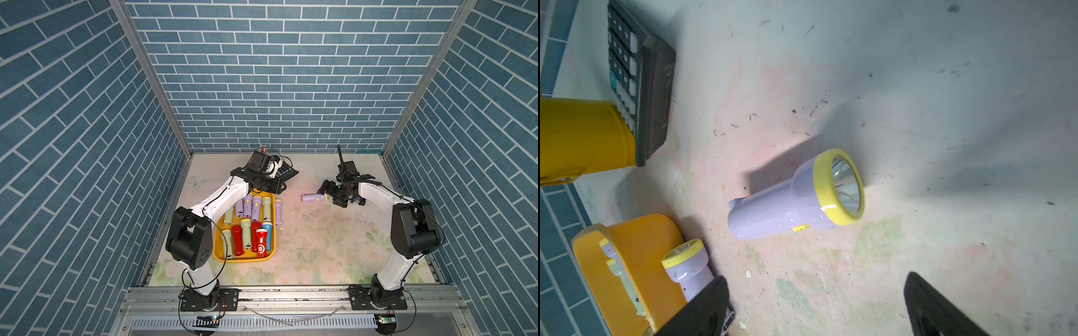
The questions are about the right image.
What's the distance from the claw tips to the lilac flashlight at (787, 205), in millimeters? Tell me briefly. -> The gap between the jaw tips and the lilac flashlight at (787, 205) is about 51 mm.
